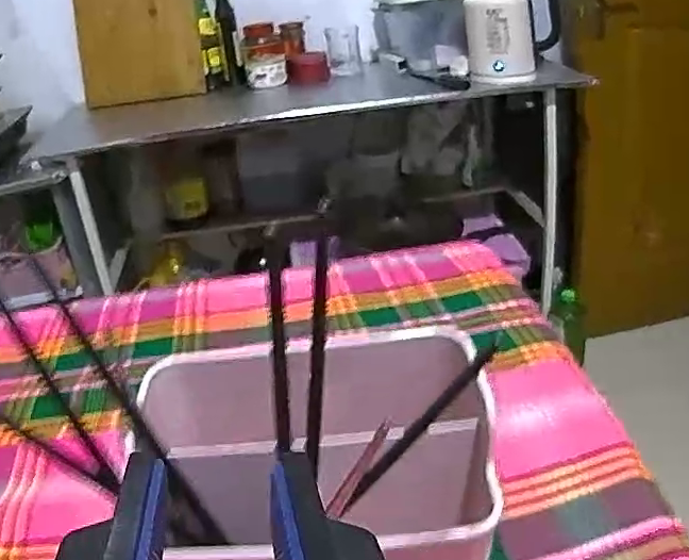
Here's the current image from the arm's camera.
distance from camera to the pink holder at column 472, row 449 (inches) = 11
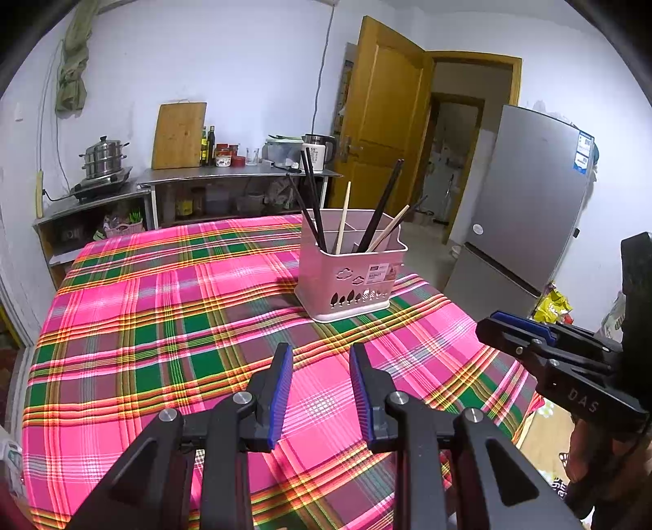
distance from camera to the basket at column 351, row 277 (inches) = 14
